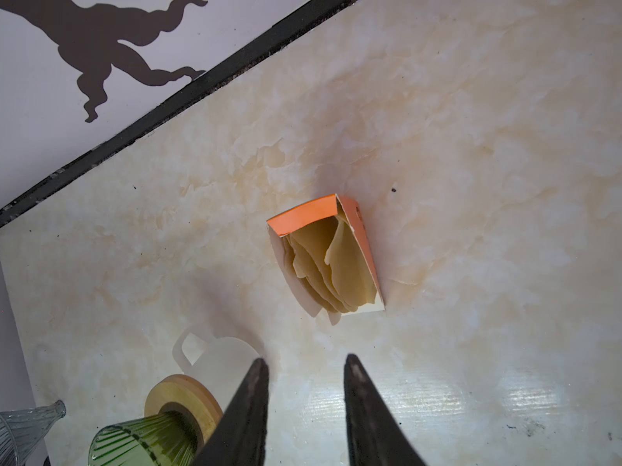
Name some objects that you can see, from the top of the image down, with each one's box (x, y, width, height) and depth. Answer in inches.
- orange coffee filter box: [267, 194, 117, 120], 7.2 in
- white plastic cup: [173, 330, 87, 82], 13.8 in
- round wooden coaster: [144, 374, 79, 70], 9.7 in
- green glass: [88, 411, 111, 55], 8.4 in

